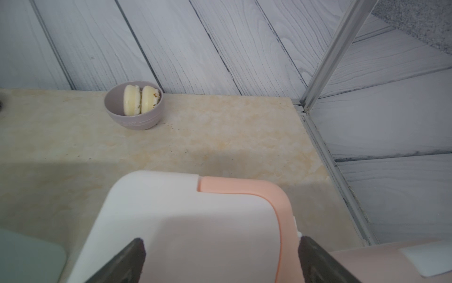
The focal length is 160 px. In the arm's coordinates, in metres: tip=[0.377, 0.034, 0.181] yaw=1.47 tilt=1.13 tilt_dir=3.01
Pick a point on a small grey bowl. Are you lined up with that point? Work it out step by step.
Small grey bowl: at (143, 121)
Going straight down, the gripper lands at: (214, 264)
Gap right in the picture ≈ -0.152 m
Gap up in the picture ≈ 0.215 m
Picture right, in the arm's axes = (cos(yaw), sin(yaw)) = (cos(1.47), sin(1.47)) = (0.101, 0.995)
Picture up, in the arm's axes = (-sin(yaw), cos(yaw)) = (-0.995, 0.101)
Move = gap right * picture right + gap up * picture up = -0.152 * (0.101, 0.995) + 0.215 * (-0.995, 0.101) = (-0.229, -0.130) m
Goal = tip + move = (0.377, 0.034) + (-0.229, -0.130) = (0.148, -0.096) m
Length of the move = sqrt((-0.229)^2 + (-0.130)^2) = 0.263 m
Lined up (within 0.02 m)? 0.263 >= 0.02, so no
